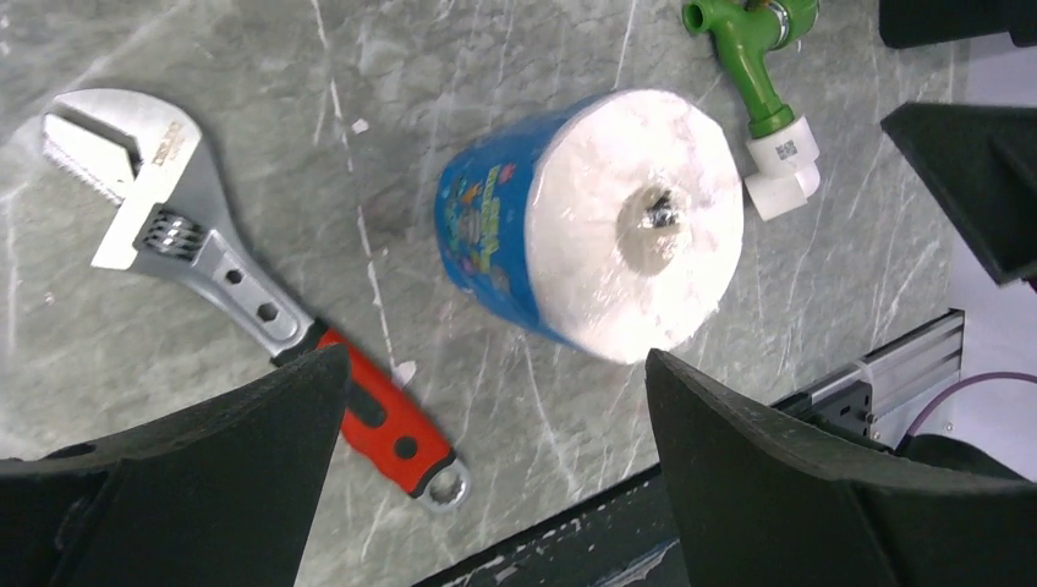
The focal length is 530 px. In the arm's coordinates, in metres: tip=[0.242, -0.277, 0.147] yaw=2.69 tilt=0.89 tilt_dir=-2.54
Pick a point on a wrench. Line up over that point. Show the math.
Wrench: pixel (120, 137)
Spot straight below the gripper: (366, 296)
Error right in the picture: about -0.094 m
Error up in the picture: about 0.069 m
Picture right, in the arm's axes = (cos(yaw), sin(yaw)) = (cos(2.69), sin(2.69)) = (-0.900, 0.436)
Picture up, in the arm's axes = (-sin(yaw), cos(yaw)) = (-0.436, -0.900)
Move = error right * picture right + error up * picture up = -0.094 * (-0.900, 0.436) + 0.069 * (-0.436, -0.900) = (0.055, -0.103) m
New position = tip + move = (0.242, -0.277) + (0.055, -0.103) = (0.297, -0.380) m
Length of the move = sqrt(0.055^2 + (-0.103)^2) = 0.117 m
Lined up before moving (within 0.02 m)? 0.117 >= 0.02, so no
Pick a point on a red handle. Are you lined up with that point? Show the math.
Red handle: pixel (394, 434)
Spot straight below the gripper: (366, 296)
Error right in the picture: about 0.008 m
Error up in the picture: about -0.069 m
Picture right, in the arm's axes = (cos(yaw), sin(yaw)) = (cos(2.69), sin(2.69)) = (-0.900, 0.436)
Picture up, in the arm's axes = (-sin(yaw), cos(yaw)) = (-0.436, -0.900)
Move = error right * picture right + error up * picture up = 0.008 * (-0.900, 0.436) + (-0.069) * (-0.436, -0.900) = (0.023, 0.066) m
New position = tip + move = (0.242, -0.277) + (0.023, 0.066) = (0.265, -0.211) m
Length of the move = sqrt(0.023^2 + 0.066^2) = 0.070 m
Lined up (within 0.02 m)? 0.070 >= 0.02, so no
